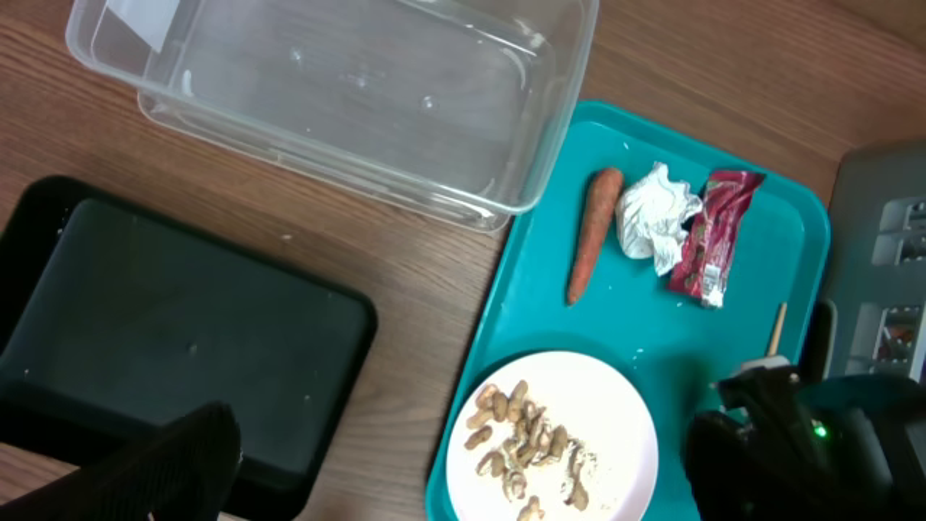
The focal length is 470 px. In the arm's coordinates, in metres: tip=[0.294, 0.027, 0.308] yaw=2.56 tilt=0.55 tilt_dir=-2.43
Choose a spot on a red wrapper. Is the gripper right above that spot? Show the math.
Red wrapper: pixel (702, 269)
Where the gripper would land: (400, 324)
Offset right in the image: about 0.266 m
Offset up in the image: about 0.052 m
Image right, in the arm's axes = (cos(yaw), sin(yaw)) = (cos(2.56), sin(2.56)) = (-0.836, 0.549)
Image up, in the arm's axes = (-sin(yaw), cos(yaw)) = (-0.549, -0.836)
Move = offset right * image right + offset up * image up = 0.266 * (-0.836, 0.549) + 0.052 * (-0.549, -0.836) = (-0.251, 0.103) m
New position = tip + move = (0.294, 0.027) + (-0.251, 0.103) = (0.043, 0.130) m
Distance to move = sqrt((-0.251)^2 + 0.103^2) = 0.271 m
Lined up (within 0.02 m)? 0.271 >= 0.02, so no
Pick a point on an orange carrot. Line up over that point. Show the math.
Orange carrot: pixel (605, 187)
Where the gripper would land: (400, 324)
Offset right in the image: about 0.172 m
Offset up in the image: about 0.122 m
Image right, in the arm's axes = (cos(yaw), sin(yaw)) = (cos(2.56), sin(2.56)) = (-0.836, 0.549)
Image up, in the arm's axes = (-sin(yaw), cos(yaw)) = (-0.549, -0.836)
Move = offset right * image right + offset up * image up = 0.172 * (-0.836, 0.549) + 0.122 * (-0.549, -0.836) = (-0.211, -0.008) m
New position = tip + move = (0.294, 0.027) + (-0.211, -0.008) = (0.083, 0.019) m
Distance to move = sqrt((-0.211)^2 + (-0.008)^2) = 0.211 m
Lined up before moving (within 0.02 m)? 0.211 >= 0.02, so no
